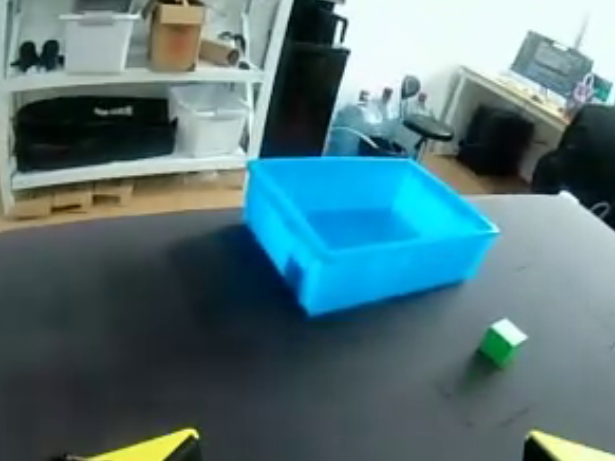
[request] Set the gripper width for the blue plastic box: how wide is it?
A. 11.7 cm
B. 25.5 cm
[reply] B. 25.5 cm
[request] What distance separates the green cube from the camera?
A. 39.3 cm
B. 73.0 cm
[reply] A. 39.3 cm
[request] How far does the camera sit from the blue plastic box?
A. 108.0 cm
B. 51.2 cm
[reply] B. 51.2 cm
